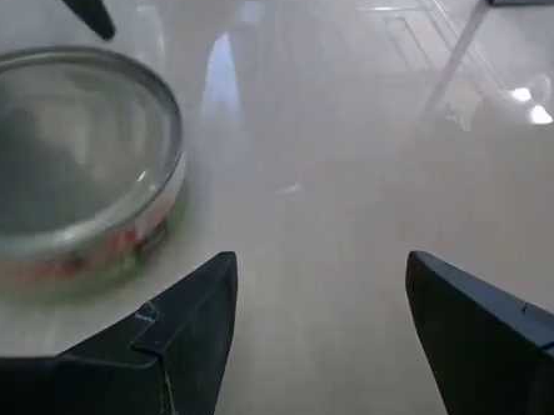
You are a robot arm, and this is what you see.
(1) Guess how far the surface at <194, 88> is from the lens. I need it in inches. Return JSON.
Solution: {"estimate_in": 7.8}
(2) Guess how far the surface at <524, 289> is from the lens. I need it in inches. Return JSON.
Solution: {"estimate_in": 6.0}
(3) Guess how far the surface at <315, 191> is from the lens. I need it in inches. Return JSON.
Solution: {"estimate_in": 6.7}
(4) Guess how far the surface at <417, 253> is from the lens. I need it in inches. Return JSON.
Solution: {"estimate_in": 4.0}
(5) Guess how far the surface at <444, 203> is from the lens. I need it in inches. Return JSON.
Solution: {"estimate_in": 6.8}
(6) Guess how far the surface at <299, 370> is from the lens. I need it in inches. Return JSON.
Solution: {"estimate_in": 5.1}
